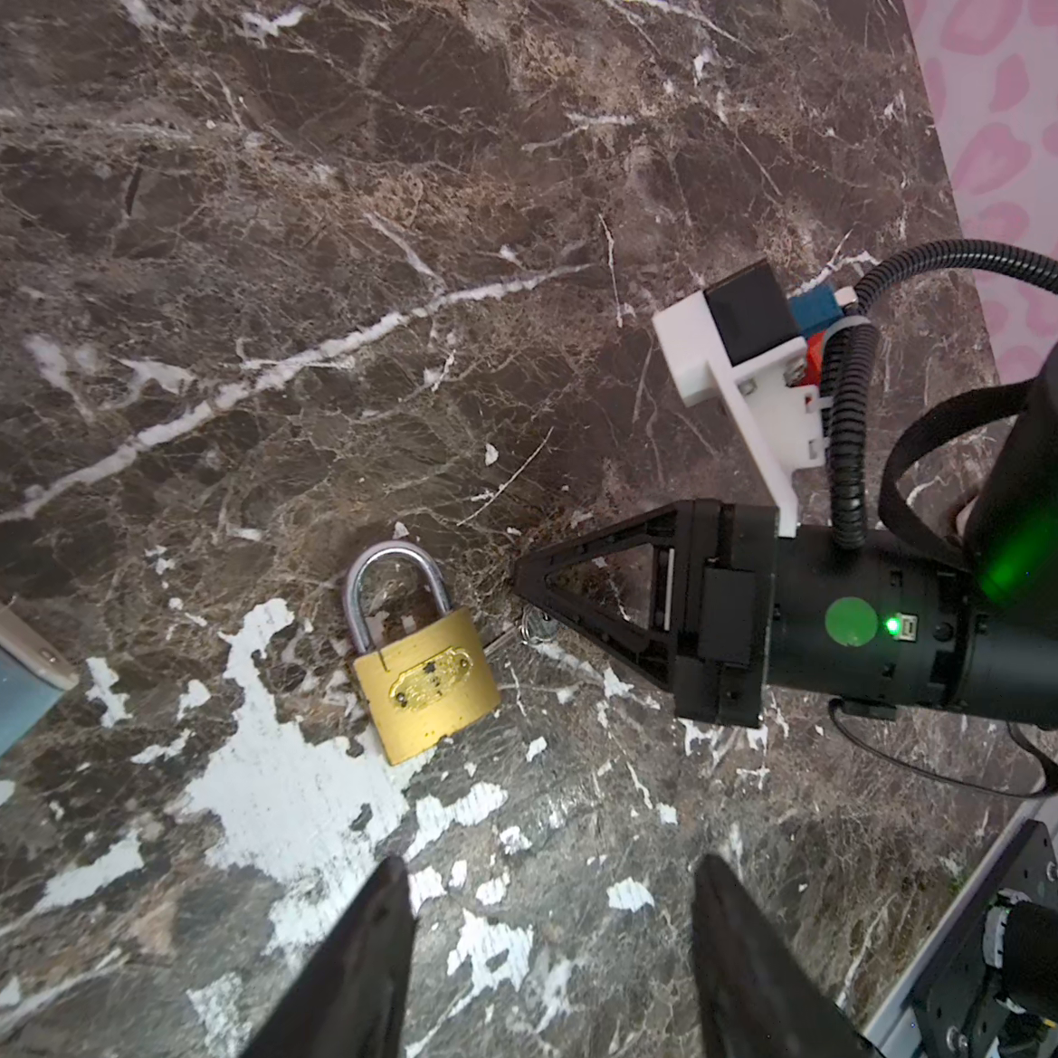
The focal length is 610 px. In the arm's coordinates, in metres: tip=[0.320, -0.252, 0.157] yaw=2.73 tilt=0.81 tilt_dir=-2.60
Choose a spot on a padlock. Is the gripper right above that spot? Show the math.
Padlock: pixel (422, 672)
Going straight down, the gripper lands at: (326, 757)
Error right in the picture ≈ 0.028 m
Error up in the picture ≈ 0.029 m
Picture right, in the arm's axes = (cos(yaw), sin(yaw)) = (cos(2.73), sin(2.73)) = (-0.916, 0.400)
Picture up, in the arm's axes = (-sin(yaw), cos(yaw)) = (-0.400, -0.916)
Move = error right × picture right + error up × picture up = 0.028 × (-0.916, 0.400) + 0.029 × (-0.400, -0.916) = (-0.037, -0.015) m
Target = tip + move = (0.320, -0.252) + (-0.037, -0.015) = (0.283, -0.267) m
Length of the move = √((-0.037)² + (-0.015)²) = 0.040 m
Lined up (within 0.02 m)? 0.040 ≥ 0.02, so no
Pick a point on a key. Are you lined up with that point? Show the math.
Key: pixel (535, 625)
Going straight down, the gripper lands at: (326, 757)
Error right in the picture ≈ 0.085 m
Error up in the picture ≈ 0.046 m
Picture right, in the arm's axes = (cos(yaw), sin(yaw)) = (cos(2.73), sin(2.73)) = (-0.916, 0.400)
Picture up, in the arm's axes = (-sin(yaw), cos(yaw)) = (-0.400, -0.916)
Move = error right × picture right + error up × picture up = 0.085 × (-0.916, 0.400) + 0.046 × (-0.400, -0.916) = (-0.096, -0.008) m
Target = tip + move = (0.320, -0.252) + (-0.096, -0.008) = (0.224, -0.260) m
Length of the move = √((-0.096)² + (-0.008)²) = 0.096 m
Lined up (within 0.02 m)? 0.096 ≥ 0.02, so no
